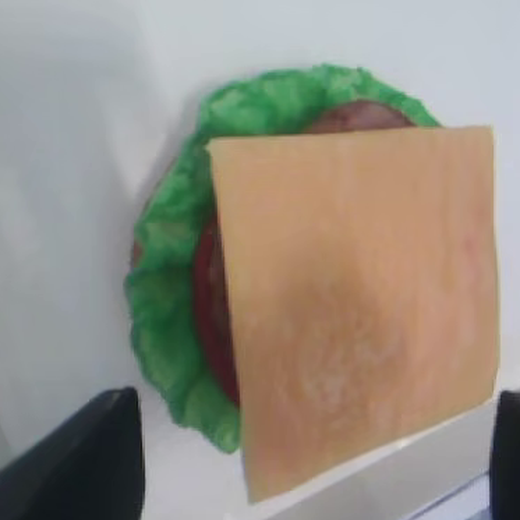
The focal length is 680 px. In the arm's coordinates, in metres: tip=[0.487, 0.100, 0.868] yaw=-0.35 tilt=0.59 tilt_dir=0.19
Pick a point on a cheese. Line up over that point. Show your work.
Cheese: at (354, 306)
Going straight down, the gripper lands at: (237, 373)
Gap right in the image ≈ 0.032 m
Gap up in the image ≈ 0.013 m
Image right, in the arm's axes = (cos(yaw), sin(yaw)) = (cos(-0.35), sin(-0.35)) = (0.939, -0.343)
Image up, in the arm's axes = (-sin(yaw), cos(yaw)) = (0.343, 0.939)
Move = gap right * image right + gap up * image up = 0.032 * (0.939, -0.343) + 0.013 * (0.343, 0.939) = (0.035, 0.001) m
Goal = tip + move = (0.487, 0.100) + (0.035, 0.001) = (0.522, 0.101) m
Distance to move = sqrt(0.035^2 + 0.001^2) = 0.035 m
Lined up already (within 0.02 m)? 0.035 >= 0.02, so no
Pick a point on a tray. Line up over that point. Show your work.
Tray: at (21, 417)
Going straight down, the gripper lands at: (237, 373)
Gap right in the image ≈ -0.038 m
Gap up in the image ≈ -0.018 m
Image right, in the arm's axes = (cos(yaw), sin(yaw)) = (cos(-0.35), sin(-0.35)) = (0.939, -0.343)
Image up, in the arm's axes = (-sin(yaw), cos(yaw)) = (0.343, 0.939)
Move = gap right * image right + gap up * image up = -0.038 * (0.939, -0.343) + (-0.018) * (0.343, 0.939) = (-0.042, -0.004) m
Goal = tip + move = (0.487, 0.100) + (-0.042, -0.004) = (0.445, 0.096) m
Distance to move = sqrt((-0.042)^2 + (-0.004)^2) = 0.042 m
Lined up already (within 0.02 m)? 0.042 >= 0.02, so no
